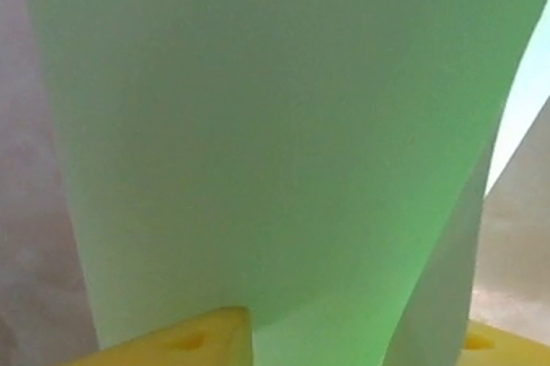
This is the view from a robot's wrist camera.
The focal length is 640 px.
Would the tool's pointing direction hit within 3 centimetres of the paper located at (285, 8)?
No.
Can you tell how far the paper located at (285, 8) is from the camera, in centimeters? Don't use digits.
Ten centimetres.
